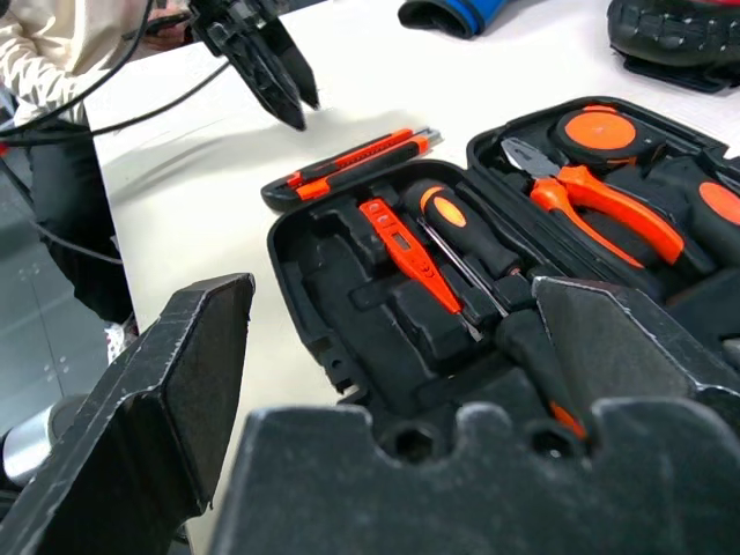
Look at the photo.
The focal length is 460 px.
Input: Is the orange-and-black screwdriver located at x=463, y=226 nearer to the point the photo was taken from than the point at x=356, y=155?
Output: yes
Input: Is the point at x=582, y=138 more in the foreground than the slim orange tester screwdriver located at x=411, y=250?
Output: no
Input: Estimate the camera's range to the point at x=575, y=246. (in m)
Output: 0.245 m
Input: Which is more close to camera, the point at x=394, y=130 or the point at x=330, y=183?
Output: the point at x=330, y=183
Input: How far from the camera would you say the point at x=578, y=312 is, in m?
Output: 0.084 m
